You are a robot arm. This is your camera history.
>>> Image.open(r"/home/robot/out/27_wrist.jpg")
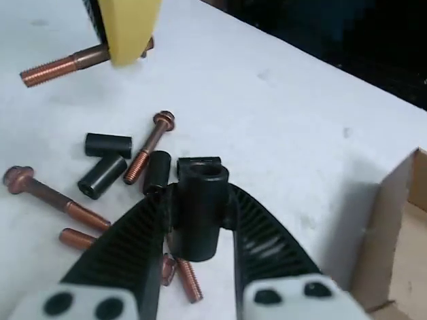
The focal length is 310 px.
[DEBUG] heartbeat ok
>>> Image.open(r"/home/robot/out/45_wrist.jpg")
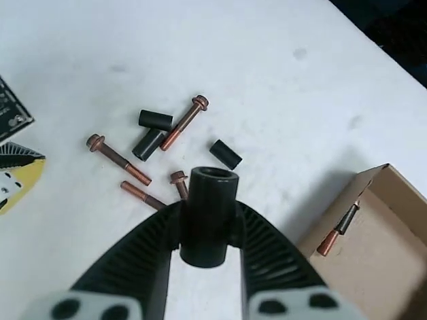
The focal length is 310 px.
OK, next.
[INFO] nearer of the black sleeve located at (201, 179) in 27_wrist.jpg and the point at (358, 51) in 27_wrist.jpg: the black sleeve located at (201, 179) in 27_wrist.jpg
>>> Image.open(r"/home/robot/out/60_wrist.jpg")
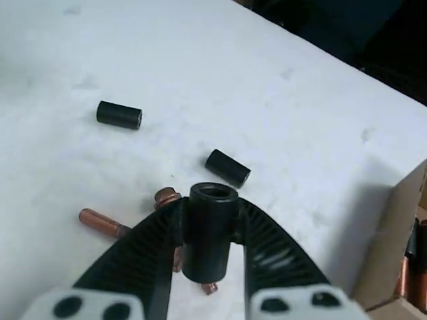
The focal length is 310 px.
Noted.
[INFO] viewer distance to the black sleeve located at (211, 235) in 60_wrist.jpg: 11.9 cm
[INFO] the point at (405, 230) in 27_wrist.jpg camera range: 24.9 cm
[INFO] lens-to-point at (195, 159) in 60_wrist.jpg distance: 25.4 cm
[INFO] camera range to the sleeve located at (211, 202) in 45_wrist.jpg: 11.0 cm
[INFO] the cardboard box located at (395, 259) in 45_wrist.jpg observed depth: 33.6 cm
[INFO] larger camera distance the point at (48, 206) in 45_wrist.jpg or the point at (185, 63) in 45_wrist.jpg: the point at (185, 63) in 45_wrist.jpg
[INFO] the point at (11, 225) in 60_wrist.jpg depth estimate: 19.0 cm
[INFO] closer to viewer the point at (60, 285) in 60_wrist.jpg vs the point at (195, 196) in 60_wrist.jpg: the point at (195, 196) in 60_wrist.jpg
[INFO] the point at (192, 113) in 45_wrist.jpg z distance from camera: 32.5 cm
